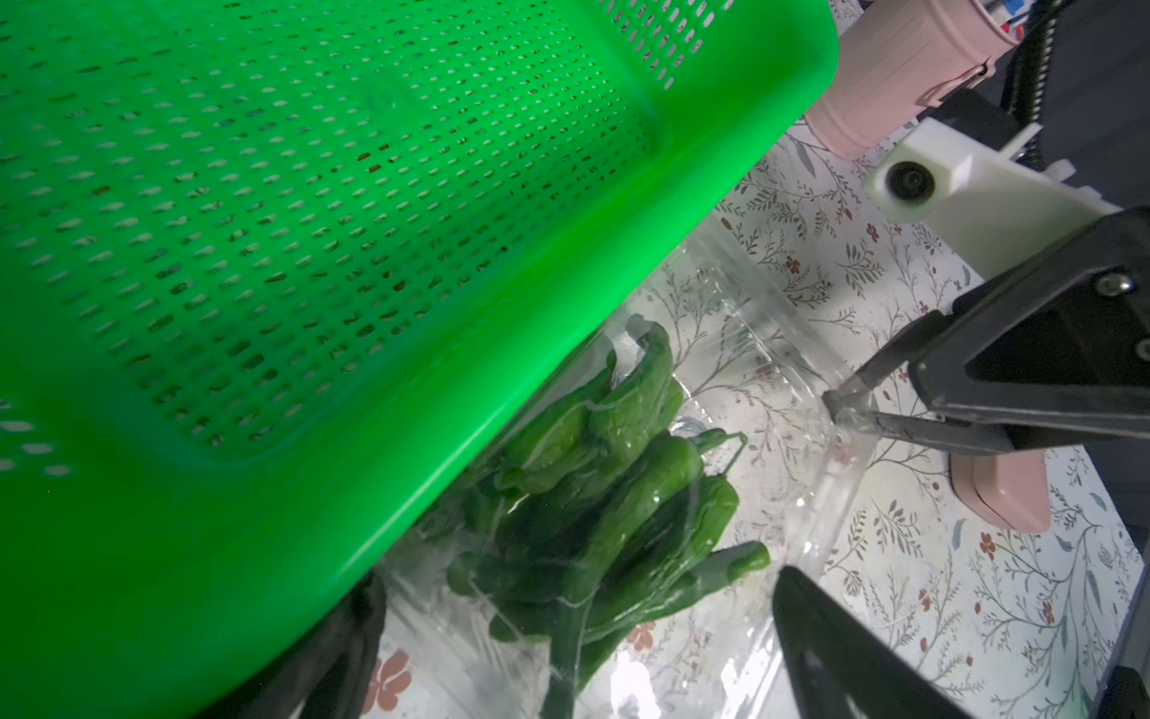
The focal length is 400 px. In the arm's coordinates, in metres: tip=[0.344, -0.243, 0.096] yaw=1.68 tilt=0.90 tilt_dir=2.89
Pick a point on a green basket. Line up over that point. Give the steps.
Green basket: pixel (311, 250)
Where the gripper would land: (495, 558)
Offset right in the image ≈ -0.085 m
Offset up in the image ≈ 0.110 m
Image right, in the arm's axes = (cos(yaw), sin(yaw)) = (cos(1.68), sin(1.68)) = (-0.109, 0.994)
Image up, in the arm's axes = (-sin(yaw), cos(yaw)) = (-0.994, -0.109)
Move = offset right × image right + offset up × image up = -0.085 × (-0.109, 0.994) + 0.110 × (-0.994, -0.109) = (-0.100, -0.096) m
New position = tip + move = (0.344, -0.243) + (-0.100, -0.096) = (0.244, -0.339) m
Length of the move = √((-0.100)² + (-0.096)²) = 0.139 m
Lined up before the move (within 0.02 m)? 0.139 ≥ 0.02, so no
